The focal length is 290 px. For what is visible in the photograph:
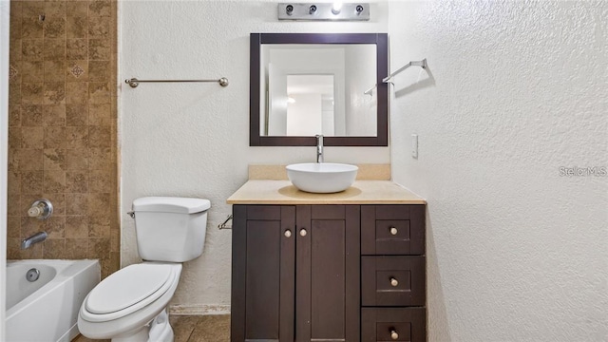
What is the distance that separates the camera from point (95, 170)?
1.86 metres

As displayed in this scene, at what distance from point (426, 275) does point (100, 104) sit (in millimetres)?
2111

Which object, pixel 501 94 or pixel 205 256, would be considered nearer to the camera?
pixel 501 94

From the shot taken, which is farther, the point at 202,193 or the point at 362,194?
the point at 202,193

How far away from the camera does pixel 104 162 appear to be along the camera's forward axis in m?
1.86

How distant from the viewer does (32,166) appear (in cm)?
184

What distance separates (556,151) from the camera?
0.63 metres

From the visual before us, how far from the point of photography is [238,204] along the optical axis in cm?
132

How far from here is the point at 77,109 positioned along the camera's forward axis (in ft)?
6.03

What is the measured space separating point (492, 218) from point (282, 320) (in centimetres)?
96

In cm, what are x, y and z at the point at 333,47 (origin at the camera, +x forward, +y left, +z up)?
(192, -20, 81)

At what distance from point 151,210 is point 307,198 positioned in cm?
96

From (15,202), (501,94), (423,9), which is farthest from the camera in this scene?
(15,202)

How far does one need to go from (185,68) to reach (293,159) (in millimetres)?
910

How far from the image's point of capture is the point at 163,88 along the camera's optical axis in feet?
6.21

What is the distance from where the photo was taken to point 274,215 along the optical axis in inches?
52.1

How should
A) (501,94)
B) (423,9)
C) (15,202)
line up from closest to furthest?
(501,94) → (423,9) → (15,202)

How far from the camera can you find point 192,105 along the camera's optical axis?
190 centimetres

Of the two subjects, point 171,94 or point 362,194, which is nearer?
point 362,194

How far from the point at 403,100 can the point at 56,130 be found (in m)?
2.12

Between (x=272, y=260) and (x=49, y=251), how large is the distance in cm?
157

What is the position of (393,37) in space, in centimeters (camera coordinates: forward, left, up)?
(181, -55, 82)

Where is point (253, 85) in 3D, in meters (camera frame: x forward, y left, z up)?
(1.90, 0.33, 0.55)
